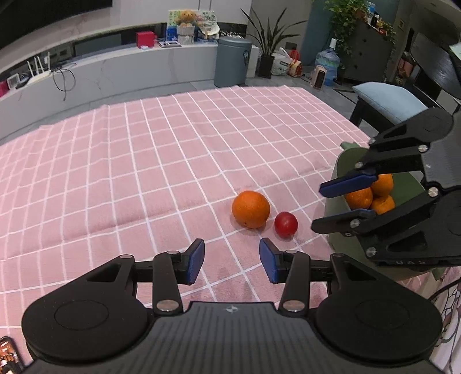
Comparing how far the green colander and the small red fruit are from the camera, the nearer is the green colander.
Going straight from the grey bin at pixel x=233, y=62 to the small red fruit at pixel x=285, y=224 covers 144.3 cm.
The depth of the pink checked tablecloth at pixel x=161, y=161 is 30.9 cm.
